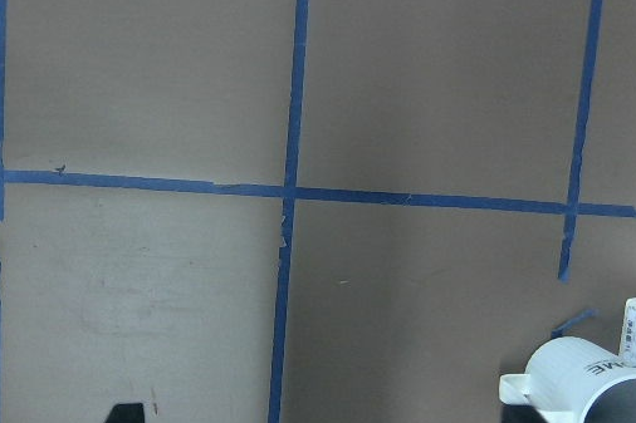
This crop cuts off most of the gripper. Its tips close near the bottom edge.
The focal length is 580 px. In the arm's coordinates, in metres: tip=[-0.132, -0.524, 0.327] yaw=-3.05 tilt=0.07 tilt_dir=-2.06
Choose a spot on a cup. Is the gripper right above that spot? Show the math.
Cup: pixel (635, 398)
Going straight down, the gripper lands at: (277, 254)
Error right in the picture ≈ 0.279 m
Error up in the picture ≈ -0.116 m
Picture right, in the arm's axes = (cos(yaw), sin(yaw)) = (cos(-3.05), sin(-3.05)) = (-0.996, -0.091)
Picture up, in the arm's axes = (-sin(yaw), cos(yaw)) = (0.091, -0.996)
Move = error right * picture right + error up * picture up = 0.279 * (-0.996, -0.091) + (-0.116) * (0.091, -0.996) = (-0.288, 0.090) m
New position = tip + move = (-0.132, -0.524) + (-0.288, 0.090) = (-0.420, -0.434) m
Length of the move = sqrt((-0.288)^2 + 0.090^2) = 0.302 m
Lined up (within 0.02 m)? 0.302 >= 0.02, so no
